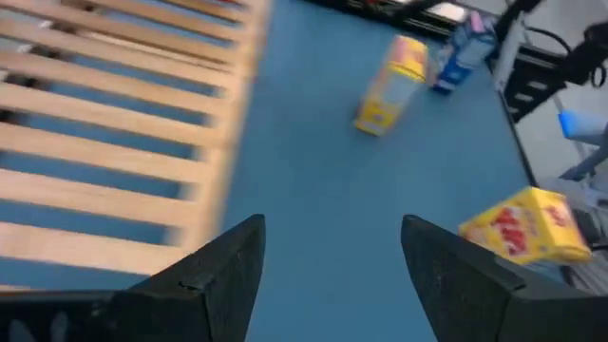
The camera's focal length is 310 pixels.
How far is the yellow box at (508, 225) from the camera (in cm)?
33.7
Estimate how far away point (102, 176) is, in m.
0.325
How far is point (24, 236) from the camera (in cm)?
13.8
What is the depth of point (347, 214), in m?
0.384
